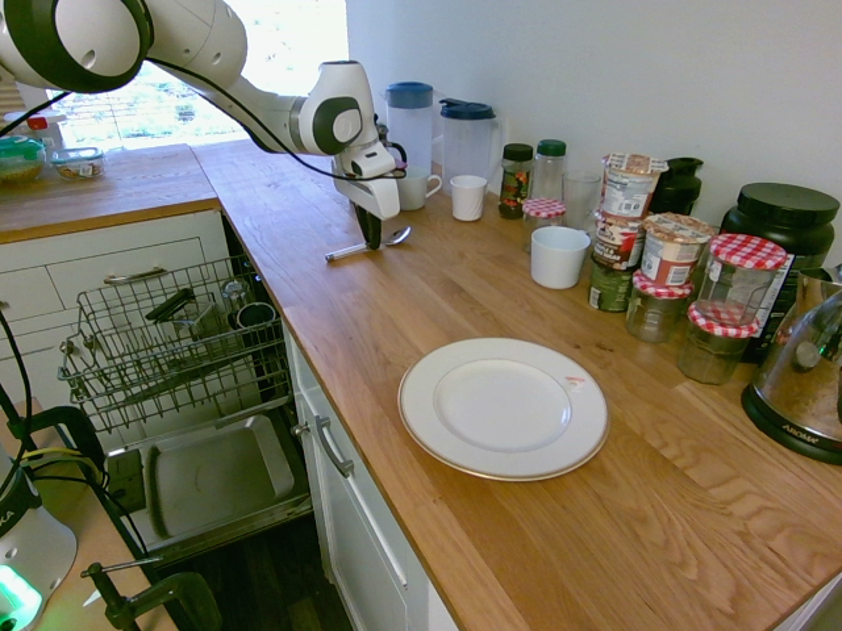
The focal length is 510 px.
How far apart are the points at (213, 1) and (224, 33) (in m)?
0.031
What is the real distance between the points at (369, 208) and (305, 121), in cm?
20.6
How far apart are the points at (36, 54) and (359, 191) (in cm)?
56.0
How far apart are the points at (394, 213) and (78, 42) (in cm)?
54.4
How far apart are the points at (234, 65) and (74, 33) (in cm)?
21.5
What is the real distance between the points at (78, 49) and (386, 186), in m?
0.511
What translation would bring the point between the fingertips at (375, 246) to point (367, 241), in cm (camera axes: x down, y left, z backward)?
-1.0, 1.6, 0.2
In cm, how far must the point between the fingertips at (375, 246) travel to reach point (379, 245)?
2.2
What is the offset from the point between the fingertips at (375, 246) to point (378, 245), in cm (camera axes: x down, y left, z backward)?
0.0, -0.7, 2.1
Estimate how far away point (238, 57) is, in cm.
61.5
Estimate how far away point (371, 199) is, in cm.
91.5
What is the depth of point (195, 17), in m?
0.553
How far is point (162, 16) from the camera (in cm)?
53.0
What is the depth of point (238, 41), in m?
0.607
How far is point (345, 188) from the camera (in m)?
1.006
